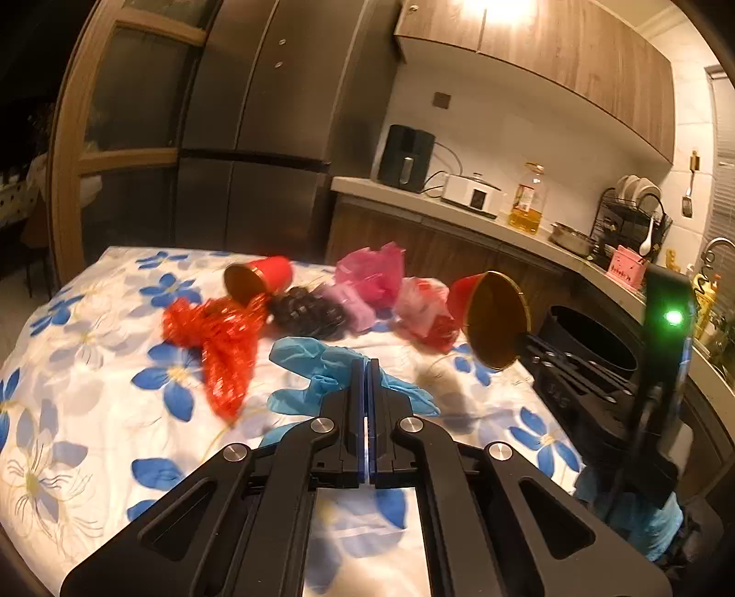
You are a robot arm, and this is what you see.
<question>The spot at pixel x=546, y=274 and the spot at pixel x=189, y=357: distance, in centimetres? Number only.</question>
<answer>107.3</answer>
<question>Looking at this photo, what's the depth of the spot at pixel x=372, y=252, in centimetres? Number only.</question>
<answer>39.5</answer>
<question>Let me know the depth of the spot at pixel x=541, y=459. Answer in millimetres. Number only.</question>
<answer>226</answer>
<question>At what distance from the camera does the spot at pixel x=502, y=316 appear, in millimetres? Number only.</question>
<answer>230</answer>
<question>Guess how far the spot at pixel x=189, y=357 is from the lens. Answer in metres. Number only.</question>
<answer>0.236</answer>
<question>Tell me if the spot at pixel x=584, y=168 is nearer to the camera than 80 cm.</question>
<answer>Nope</answer>
